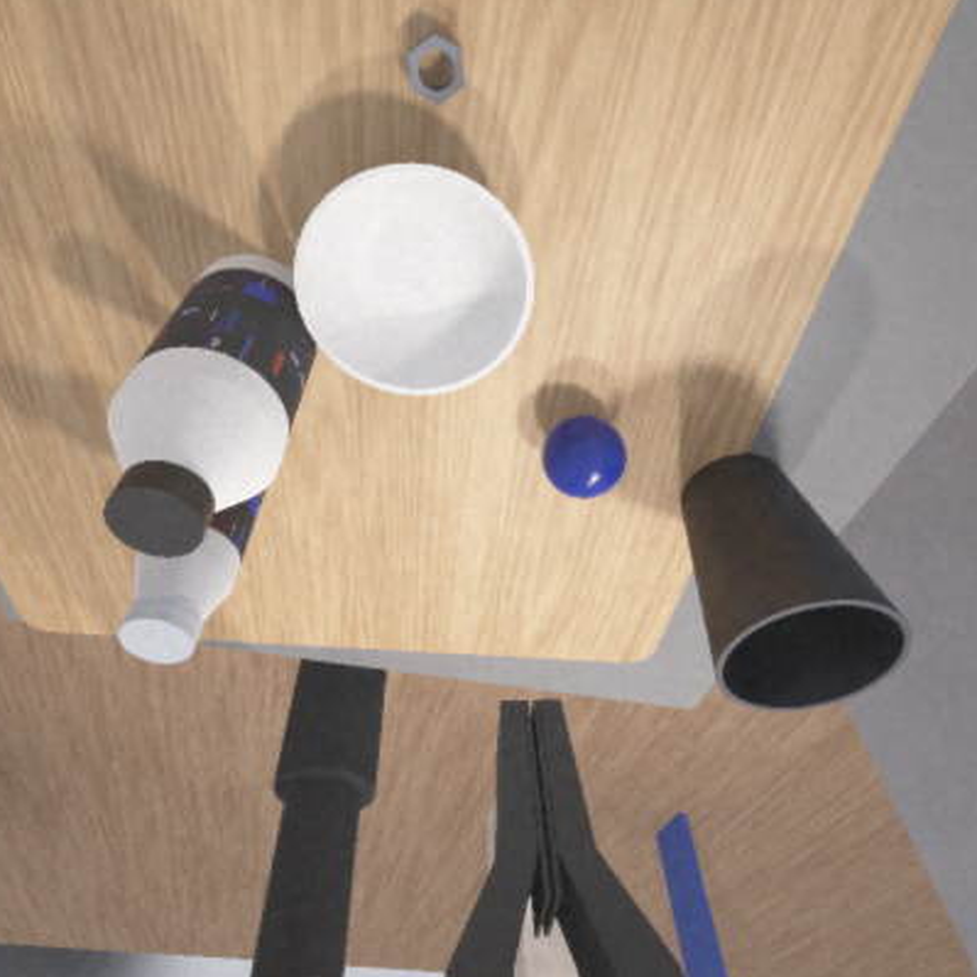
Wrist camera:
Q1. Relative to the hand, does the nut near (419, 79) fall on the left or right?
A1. Left.

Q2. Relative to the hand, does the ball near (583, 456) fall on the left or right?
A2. Right.

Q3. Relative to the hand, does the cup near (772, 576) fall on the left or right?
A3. Right.

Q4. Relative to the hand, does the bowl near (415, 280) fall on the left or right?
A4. Left.

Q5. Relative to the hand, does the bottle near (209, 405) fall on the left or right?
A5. Left.

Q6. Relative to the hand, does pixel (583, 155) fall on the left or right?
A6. Right.

